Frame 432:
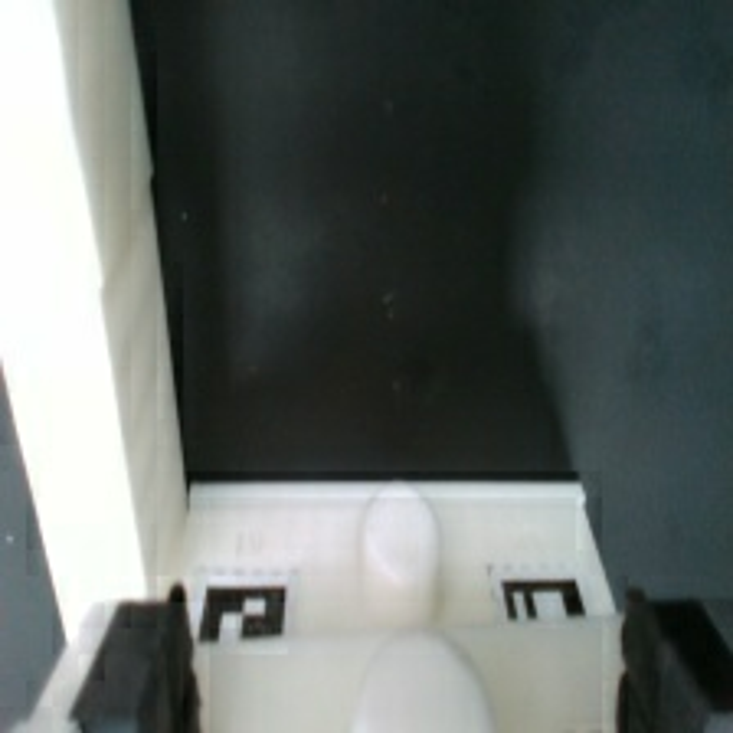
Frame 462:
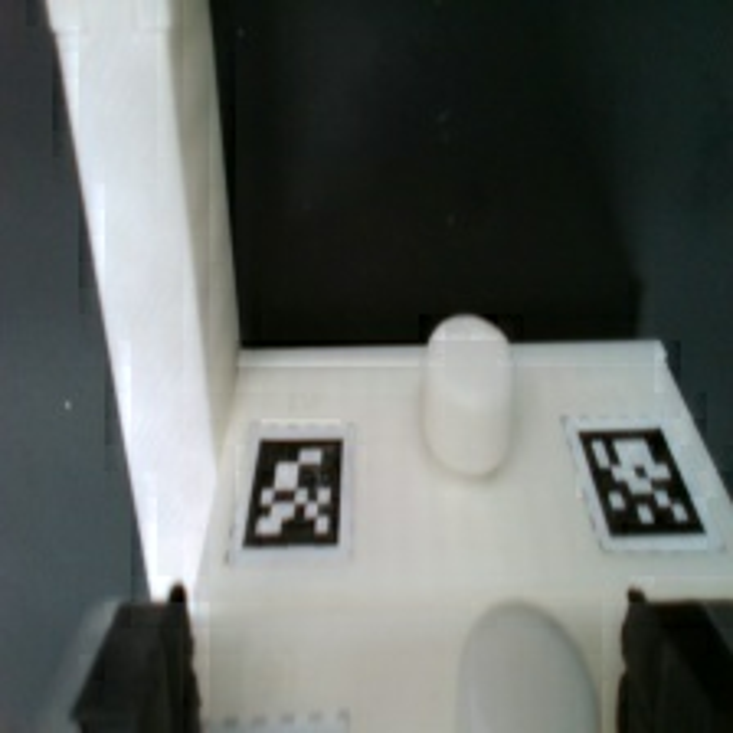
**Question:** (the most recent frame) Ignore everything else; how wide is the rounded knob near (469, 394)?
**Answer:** 2.0 cm

